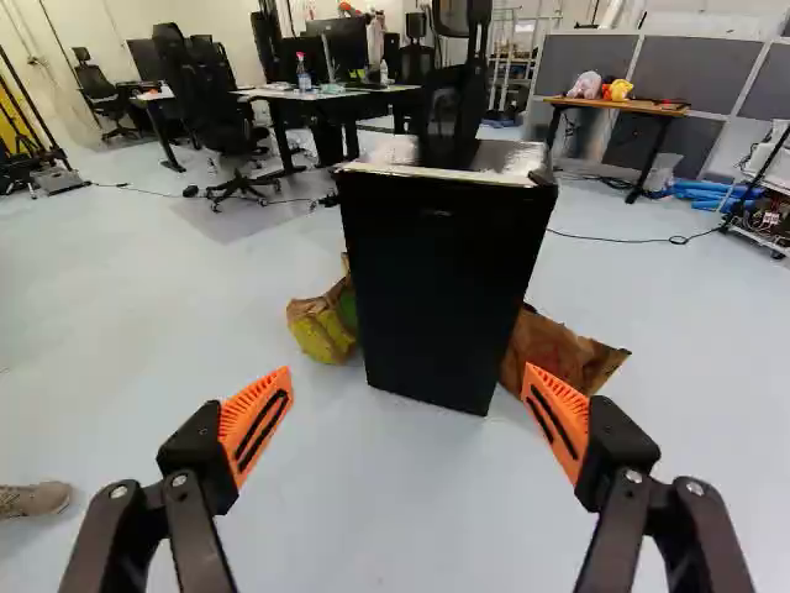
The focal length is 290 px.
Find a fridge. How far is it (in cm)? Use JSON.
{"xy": [440, 277], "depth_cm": 72.8}
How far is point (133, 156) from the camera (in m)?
4.173
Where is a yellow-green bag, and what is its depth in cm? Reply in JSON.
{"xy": [325, 323], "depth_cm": 118.0}
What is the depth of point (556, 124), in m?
2.694
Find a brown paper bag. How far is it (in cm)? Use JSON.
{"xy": [562, 353], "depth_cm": 97.9}
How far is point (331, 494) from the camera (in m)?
0.870
